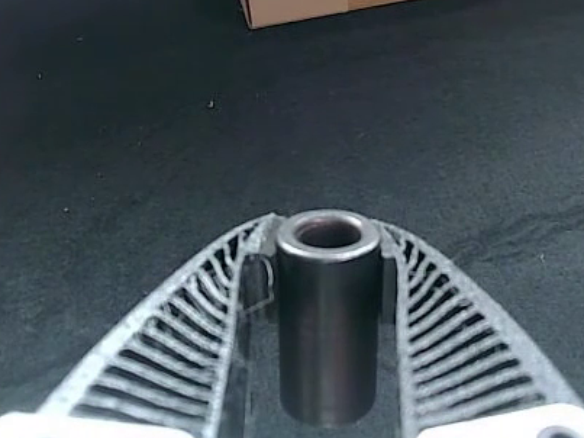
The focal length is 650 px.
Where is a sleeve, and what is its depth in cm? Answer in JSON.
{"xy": [326, 341], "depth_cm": 11.8}
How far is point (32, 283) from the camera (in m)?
0.266
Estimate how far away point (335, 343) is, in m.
0.118
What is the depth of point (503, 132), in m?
0.329
